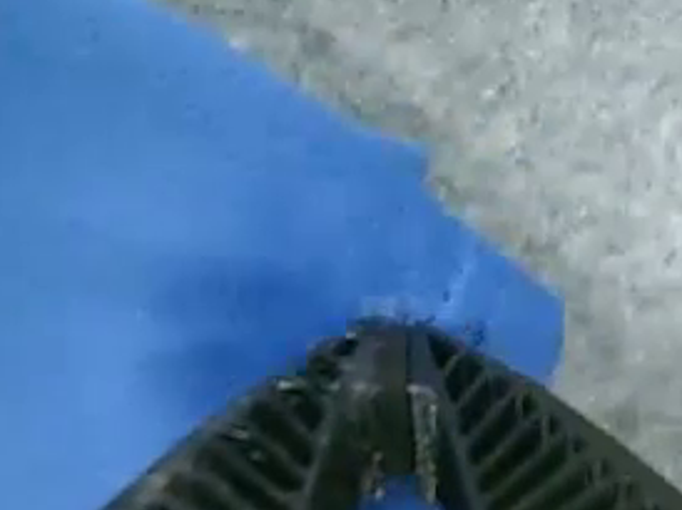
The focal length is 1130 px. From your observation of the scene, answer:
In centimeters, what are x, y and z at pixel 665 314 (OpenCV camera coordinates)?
(4.2, 0.8, 14.4)

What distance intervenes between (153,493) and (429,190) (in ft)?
0.173

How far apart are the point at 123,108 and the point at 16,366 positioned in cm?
3.3

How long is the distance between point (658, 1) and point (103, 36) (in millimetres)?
68

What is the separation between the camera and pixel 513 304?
0.141 meters

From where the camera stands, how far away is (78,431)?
0.143 m

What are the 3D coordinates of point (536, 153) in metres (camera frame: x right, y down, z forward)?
(0.025, -0.013, 0.141)

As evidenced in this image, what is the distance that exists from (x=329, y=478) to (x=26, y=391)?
0.048 m

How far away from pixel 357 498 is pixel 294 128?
45 mm

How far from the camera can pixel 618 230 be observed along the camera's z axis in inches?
5.61

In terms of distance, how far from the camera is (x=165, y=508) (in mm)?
103

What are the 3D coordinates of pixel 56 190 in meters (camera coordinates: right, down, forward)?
(-0.033, -0.008, 0.139)

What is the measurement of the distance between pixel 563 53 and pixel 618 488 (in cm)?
6.0

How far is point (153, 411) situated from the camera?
0.143 m

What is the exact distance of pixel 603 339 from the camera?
14.5cm

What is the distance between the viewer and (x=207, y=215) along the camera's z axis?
0.140m

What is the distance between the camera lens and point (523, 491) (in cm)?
10.7

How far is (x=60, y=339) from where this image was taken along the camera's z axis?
14.2cm
